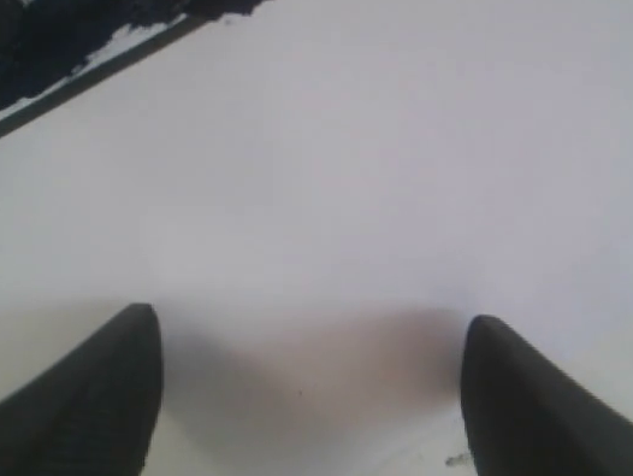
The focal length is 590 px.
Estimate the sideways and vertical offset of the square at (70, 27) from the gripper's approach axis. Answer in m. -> left by 0.049 metres, then up by 0.068 metres
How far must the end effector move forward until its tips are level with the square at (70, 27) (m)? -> 0.025 metres
